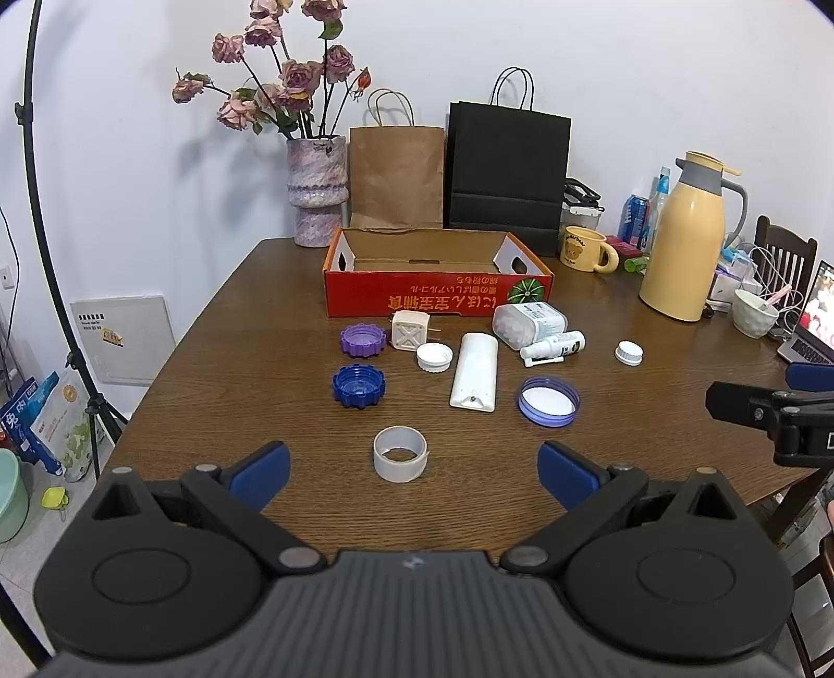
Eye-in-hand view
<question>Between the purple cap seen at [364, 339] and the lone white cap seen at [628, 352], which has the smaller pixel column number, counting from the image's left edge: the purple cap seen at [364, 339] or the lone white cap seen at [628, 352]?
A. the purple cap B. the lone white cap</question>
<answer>A. the purple cap</answer>
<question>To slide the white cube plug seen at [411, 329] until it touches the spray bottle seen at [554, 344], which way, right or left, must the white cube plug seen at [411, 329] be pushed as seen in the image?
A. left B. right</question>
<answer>B. right</answer>
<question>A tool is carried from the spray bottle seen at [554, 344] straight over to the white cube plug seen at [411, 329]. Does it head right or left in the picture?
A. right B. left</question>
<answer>B. left</answer>
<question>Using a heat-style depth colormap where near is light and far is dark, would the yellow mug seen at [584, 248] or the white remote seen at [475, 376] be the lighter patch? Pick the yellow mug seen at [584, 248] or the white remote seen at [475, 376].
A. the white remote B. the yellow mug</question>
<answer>A. the white remote</answer>
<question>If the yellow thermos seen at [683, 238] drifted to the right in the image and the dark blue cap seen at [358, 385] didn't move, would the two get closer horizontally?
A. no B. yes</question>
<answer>A. no</answer>
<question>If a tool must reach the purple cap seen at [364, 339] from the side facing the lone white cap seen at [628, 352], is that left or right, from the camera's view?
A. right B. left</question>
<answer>A. right</answer>
